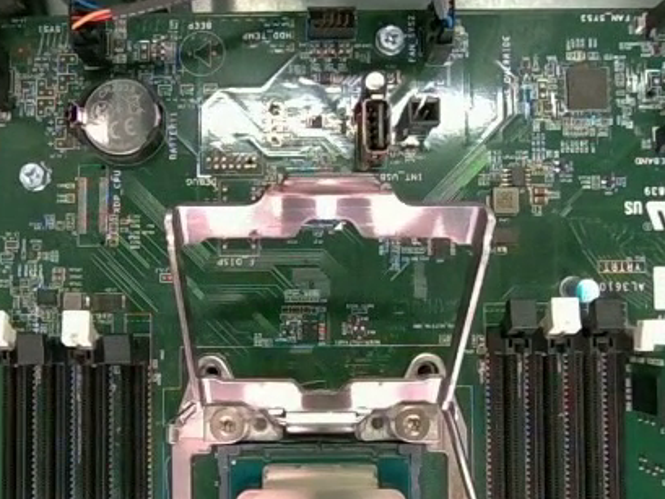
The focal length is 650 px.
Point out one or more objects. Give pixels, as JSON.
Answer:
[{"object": "cpu cover", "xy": [330, 213]}]

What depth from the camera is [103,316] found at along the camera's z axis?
0.536 feet

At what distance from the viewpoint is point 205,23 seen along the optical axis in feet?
0.569

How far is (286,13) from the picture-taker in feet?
0.575

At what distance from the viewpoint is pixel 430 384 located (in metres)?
0.164

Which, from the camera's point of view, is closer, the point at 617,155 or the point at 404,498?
the point at 404,498

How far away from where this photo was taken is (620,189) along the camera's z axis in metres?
0.175

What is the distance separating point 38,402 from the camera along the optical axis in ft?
0.513

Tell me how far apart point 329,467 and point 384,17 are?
118 mm

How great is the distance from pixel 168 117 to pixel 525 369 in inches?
4.45

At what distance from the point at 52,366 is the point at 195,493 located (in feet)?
0.159

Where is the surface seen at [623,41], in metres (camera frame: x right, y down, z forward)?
(0.077, -0.055, 0.179)

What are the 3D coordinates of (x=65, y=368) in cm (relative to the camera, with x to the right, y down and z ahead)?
(-6.7, 3.0, 15.6)

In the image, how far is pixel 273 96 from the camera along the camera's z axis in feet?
0.565

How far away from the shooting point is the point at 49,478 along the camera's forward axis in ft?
0.508

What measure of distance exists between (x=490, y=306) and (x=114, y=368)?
0.320ft
